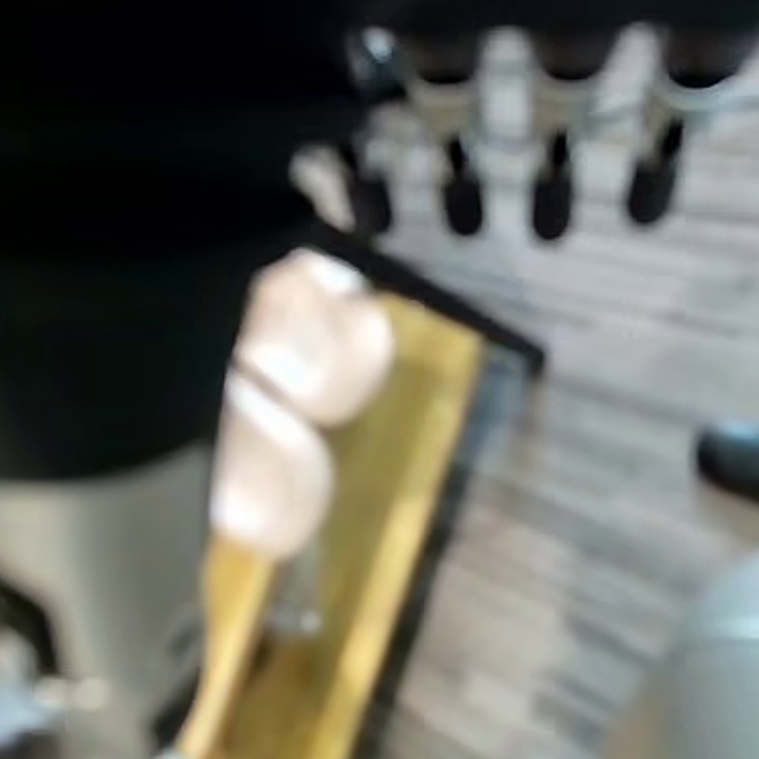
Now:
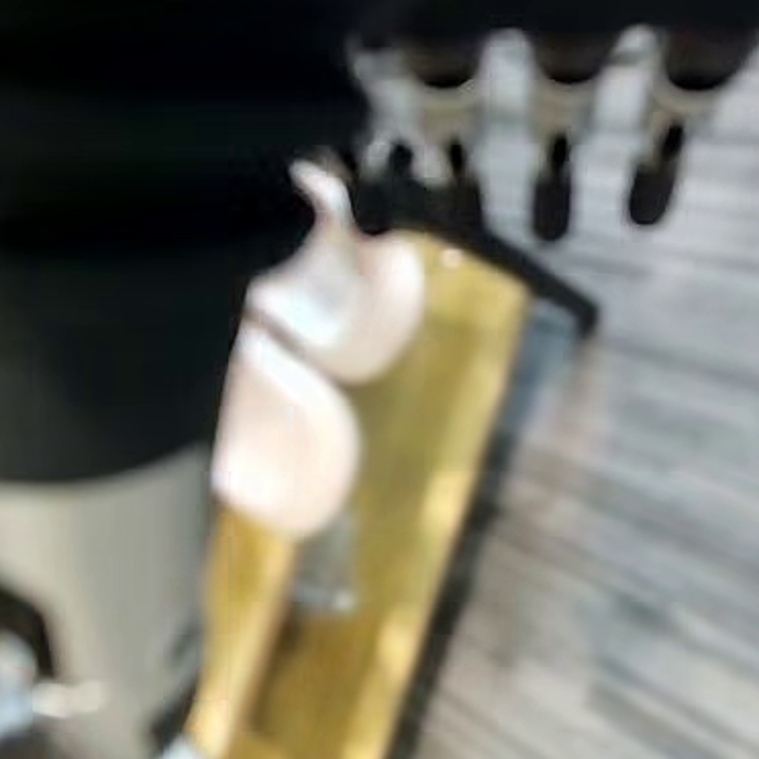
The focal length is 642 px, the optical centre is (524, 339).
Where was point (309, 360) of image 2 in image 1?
[289, 406]
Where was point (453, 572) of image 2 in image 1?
[412, 593]
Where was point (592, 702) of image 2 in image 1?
[537, 711]
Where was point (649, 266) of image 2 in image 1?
[592, 317]
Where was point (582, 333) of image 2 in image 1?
[532, 375]
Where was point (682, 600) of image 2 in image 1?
[618, 614]
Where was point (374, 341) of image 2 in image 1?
[346, 391]
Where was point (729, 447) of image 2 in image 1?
[657, 477]
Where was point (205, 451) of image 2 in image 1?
on the gripper
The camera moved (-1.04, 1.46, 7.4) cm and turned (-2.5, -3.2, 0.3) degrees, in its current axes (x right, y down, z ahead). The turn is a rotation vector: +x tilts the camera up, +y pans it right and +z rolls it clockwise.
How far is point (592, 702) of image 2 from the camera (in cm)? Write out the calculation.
Same point in image 1: (537, 711)
Lens distortion: small
With the camera's turn undone = (537, 711) rotated by (2.5, 3.2, -0.3) degrees = (574, 675)
Shift in y = 675 − 702 = -27 px
Pixels from centre = 675 − 339 = 336 px
Depth = (focal length × move down − pixels from centre × move ahead) / shift = (642 × 1.46 − 336 × 7.4) / (-27) = (937.32 − 2486.4) / (-27) = -1549.08 / (-27) = 57.4 cm
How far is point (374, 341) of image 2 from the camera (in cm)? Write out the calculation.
Same point in image 1: (346, 391)
Lens distortion: small
With the camera's turn undone = (346, 391) rotated by (2.5, 3.2, -0.3) degrees = (385, 363)
Shift in y = 363 − 341 = 22 px
Pixels from centre = 363 − 339 = 24 px
Depth = (focal length × move down − pixels from centre × move ahead) / shift = (642 × 1.46 − 24 × 7.4) / 22 = (937.32 − 177.6) / 22 = 759.72 / 22 = 34.5 cm
